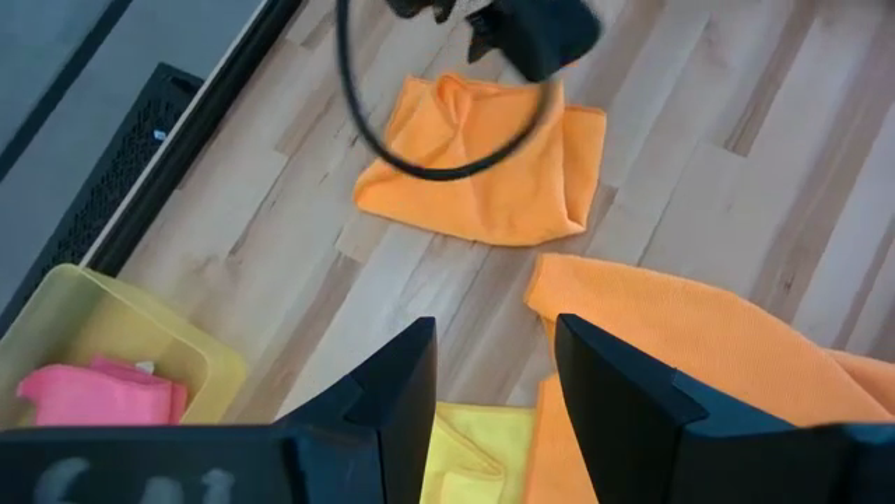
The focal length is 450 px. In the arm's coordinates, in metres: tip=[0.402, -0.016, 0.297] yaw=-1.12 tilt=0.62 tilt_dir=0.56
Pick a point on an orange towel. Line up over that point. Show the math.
Orange towel: at (520, 205)
Where the gripper would land: (492, 366)
Offset right in the picture ≈ 0.030 m
Offset up in the picture ≈ 0.142 m
Picture right, in the arm's axes = (cos(yaw), sin(yaw)) = (cos(-1.12), sin(-1.12)) = (0.436, -0.900)
Picture up, in the arm's axes = (-sin(yaw), cos(yaw)) = (0.900, 0.436)
Move = offset right * picture right + offset up * picture up = 0.030 * (0.436, -0.900) + 0.142 * (0.900, 0.436) = (0.141, 0.035) m
New position = tip + move = (0.402, -0.016) + (0.141, 0.035) = (0.543, 0.019) m
Distance to move = sqrt(0.141^2 + 0.035^2) = 0.145 m
Lined up already (within 0.02 m)? 0.145 >= 0.02, so no
